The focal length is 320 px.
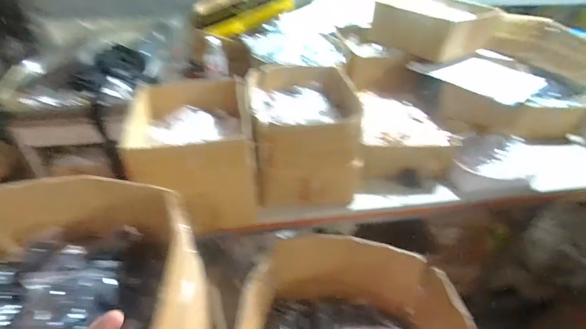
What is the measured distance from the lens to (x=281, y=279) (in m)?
0.930

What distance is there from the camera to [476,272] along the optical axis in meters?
1.421

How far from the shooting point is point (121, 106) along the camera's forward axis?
4.305 feet

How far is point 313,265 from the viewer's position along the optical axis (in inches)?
36.27

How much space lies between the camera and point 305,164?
0.753 metres

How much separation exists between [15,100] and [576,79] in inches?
83.02

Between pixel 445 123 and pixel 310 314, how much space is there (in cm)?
71.3

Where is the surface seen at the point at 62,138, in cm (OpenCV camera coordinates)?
(-92.1, -10.5, 129.8)

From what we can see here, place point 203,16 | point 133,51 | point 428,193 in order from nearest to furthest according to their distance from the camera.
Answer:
point 428,193 → point 203,16 → point 133,51

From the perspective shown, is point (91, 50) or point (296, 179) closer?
point (296, 179)

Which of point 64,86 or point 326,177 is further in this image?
point 64,86

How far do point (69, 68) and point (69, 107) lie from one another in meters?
0.151

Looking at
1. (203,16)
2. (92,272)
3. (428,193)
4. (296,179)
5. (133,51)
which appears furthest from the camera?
(133,51)

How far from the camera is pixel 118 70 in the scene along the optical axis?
131.2cm

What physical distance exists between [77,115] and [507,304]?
1861mm

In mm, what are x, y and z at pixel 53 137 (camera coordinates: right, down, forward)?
(-954, -106, 1292)

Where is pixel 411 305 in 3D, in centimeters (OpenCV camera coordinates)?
(29.0, 34.5, 79.3)

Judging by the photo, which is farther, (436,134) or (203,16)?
(203,16)

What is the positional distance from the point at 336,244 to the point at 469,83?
1.990ft

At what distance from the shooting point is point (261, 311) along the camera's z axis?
0.841 metres

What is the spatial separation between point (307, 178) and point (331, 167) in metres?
0.061

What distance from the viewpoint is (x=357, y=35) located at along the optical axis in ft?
4.090

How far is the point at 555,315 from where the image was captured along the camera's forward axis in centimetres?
110.4
